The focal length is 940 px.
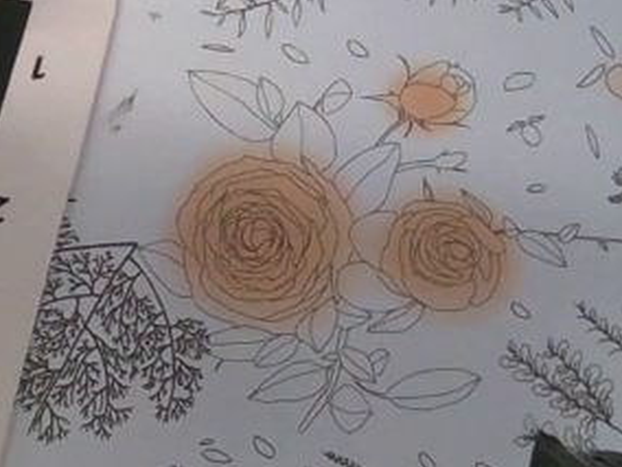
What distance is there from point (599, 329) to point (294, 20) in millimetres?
99

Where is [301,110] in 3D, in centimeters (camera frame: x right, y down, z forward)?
(-0.3, -3.0, 23.1)

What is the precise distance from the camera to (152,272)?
211mm

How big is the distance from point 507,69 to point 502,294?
5.7cm

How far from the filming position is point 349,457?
8.22 inches

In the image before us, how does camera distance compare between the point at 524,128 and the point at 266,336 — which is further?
the point at 524,128

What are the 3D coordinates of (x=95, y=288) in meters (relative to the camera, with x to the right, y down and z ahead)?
(-0.048, 0.012, 0.208)

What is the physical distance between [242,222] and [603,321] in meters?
0.083

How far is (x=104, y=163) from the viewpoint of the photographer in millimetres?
217

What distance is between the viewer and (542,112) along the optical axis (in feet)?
0.797

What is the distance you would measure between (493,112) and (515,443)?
7.7 cm

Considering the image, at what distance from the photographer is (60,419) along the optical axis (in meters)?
0.198

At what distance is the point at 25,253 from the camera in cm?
20.6

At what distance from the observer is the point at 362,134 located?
232 mm

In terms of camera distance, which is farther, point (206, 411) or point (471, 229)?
point (471, 229)

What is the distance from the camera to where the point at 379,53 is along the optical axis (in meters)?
0.239

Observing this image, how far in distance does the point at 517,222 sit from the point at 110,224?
9.4cm

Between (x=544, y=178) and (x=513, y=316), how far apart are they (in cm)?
3.5

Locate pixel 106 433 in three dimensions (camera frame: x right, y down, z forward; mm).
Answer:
(-44, 43, 199)

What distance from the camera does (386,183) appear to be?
0.752ft
